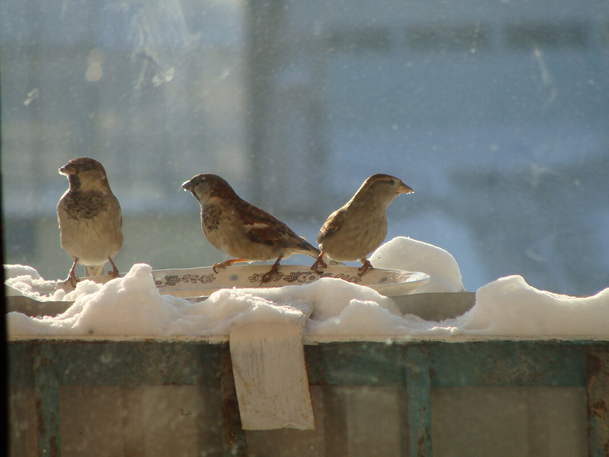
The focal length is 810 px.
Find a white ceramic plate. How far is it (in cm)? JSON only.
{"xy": [284, 276], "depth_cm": 75.0}
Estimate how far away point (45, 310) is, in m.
0.588
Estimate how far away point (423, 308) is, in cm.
59.6
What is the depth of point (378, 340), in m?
0.525
